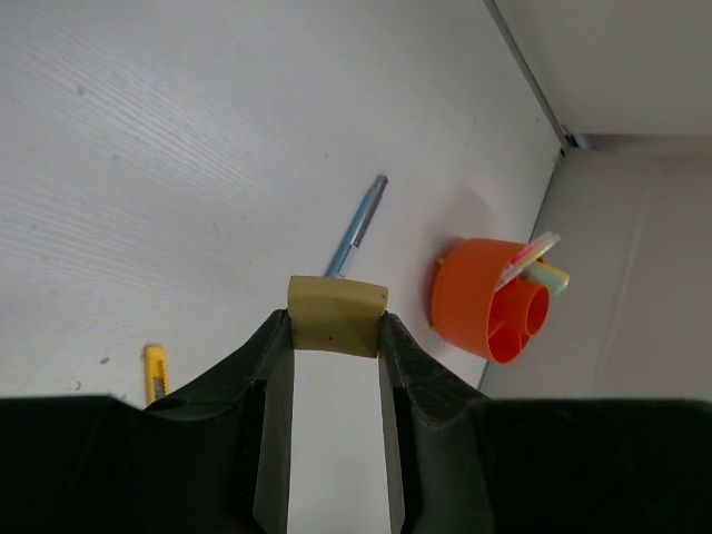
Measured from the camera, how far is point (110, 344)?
0.296 m

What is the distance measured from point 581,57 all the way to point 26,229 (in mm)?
647

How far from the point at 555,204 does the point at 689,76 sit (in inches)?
11.66

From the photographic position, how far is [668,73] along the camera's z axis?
54.8 centimetres

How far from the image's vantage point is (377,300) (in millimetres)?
141

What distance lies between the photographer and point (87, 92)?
0.257 metres

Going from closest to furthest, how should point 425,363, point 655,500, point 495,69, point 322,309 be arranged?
point 655,500
point 425,363
point 322,309
point 495,69

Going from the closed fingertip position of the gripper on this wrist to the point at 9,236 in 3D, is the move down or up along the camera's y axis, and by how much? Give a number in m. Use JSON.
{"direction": "up", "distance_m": 0.037}

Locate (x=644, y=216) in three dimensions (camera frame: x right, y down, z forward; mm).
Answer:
(477, -95, 721)

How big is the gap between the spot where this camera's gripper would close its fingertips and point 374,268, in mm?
322

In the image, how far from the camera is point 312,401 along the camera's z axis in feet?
0.255

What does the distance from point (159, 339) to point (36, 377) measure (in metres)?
0.076

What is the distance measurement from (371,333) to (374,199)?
308 millimetres

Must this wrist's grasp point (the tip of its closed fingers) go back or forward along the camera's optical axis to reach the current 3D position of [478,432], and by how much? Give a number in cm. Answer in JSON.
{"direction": "back", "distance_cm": 11.6}

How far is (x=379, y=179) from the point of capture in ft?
1.456

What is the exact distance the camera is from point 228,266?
1.139 ft

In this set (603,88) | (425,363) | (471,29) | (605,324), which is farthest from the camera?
(605,324)

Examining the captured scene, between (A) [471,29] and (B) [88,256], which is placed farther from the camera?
(A) [471,29]

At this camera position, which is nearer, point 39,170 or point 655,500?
point 655,500

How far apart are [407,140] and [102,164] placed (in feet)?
0.976

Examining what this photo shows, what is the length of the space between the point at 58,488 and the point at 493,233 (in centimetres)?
65.1

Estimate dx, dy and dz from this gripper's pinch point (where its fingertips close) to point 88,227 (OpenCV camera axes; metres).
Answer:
(-0.165, -0.045, 0.122)

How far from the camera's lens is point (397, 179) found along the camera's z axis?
46.6 centimetres

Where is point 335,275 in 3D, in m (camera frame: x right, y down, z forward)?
(-0.023, 0.002, 0.420)

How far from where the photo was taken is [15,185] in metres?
0.242

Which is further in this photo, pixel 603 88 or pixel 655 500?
pixel 603 88

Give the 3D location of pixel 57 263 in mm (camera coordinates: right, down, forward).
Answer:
(-185, -6, 264)
